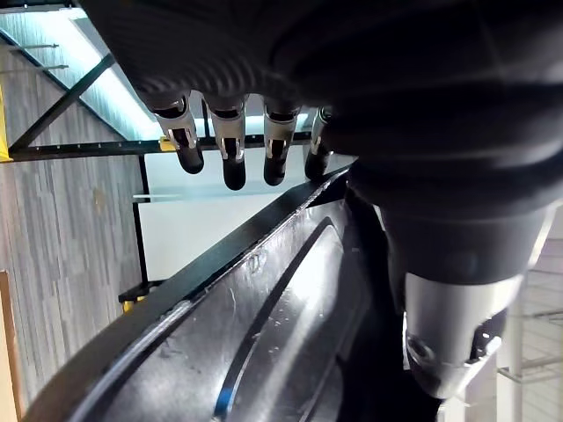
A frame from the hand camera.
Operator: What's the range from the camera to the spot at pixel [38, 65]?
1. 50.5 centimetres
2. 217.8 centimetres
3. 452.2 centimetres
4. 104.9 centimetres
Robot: 4
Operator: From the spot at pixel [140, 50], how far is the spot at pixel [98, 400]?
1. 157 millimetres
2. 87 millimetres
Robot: 2
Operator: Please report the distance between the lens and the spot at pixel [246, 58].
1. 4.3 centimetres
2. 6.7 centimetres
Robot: 2
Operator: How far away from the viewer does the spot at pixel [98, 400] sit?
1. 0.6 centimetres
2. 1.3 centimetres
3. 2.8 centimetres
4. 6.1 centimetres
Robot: 4
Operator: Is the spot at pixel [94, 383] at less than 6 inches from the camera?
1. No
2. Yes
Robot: 2
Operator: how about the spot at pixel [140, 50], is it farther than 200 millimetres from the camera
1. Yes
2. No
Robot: 2
